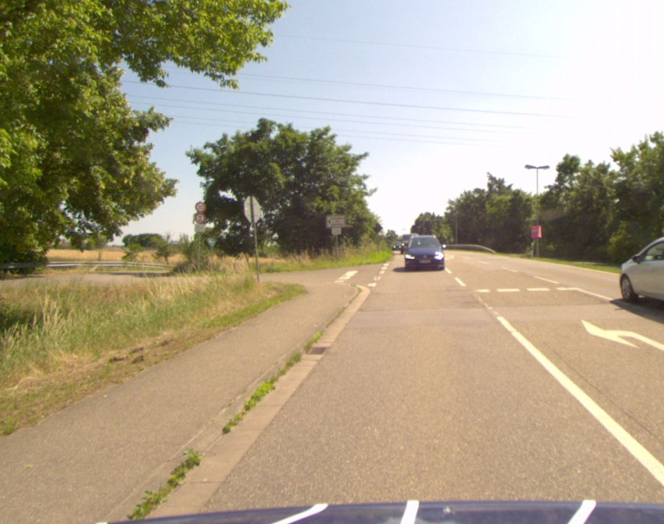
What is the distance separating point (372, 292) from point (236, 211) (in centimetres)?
1929

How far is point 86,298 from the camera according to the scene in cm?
2096

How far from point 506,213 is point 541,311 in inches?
2092

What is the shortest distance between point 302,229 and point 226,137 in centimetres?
794

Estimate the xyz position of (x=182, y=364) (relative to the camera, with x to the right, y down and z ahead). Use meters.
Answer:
(-1.88, 1.33, 7.32)

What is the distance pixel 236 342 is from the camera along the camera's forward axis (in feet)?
28.2

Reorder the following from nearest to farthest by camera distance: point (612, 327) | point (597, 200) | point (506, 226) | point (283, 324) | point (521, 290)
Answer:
point (612, 327) → point (283, 324) → point (521, 290) → point (597, 200) → point (506, 226)

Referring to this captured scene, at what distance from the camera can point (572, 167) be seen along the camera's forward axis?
4398 cm

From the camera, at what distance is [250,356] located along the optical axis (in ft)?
25.0

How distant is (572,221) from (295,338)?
4082cm

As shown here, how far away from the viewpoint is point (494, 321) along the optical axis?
9.67 m

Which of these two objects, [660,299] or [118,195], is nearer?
[660,299]

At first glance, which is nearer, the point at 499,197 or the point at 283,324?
the point at 283,324

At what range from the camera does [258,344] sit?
8.37 m

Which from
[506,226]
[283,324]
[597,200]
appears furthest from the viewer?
[506,226]

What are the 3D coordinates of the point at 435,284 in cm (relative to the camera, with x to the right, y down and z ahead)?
(368, 75, 1764)

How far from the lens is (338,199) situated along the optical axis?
36038 millimetres

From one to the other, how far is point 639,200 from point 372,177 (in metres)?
18.0

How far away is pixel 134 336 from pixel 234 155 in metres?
24.6

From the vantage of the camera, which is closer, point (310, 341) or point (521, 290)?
point (310, 341)

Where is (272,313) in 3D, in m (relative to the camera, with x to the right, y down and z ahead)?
(-1.16, 1.09, 11.65)

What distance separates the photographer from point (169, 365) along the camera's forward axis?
23.7ft

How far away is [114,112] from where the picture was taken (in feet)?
40.2
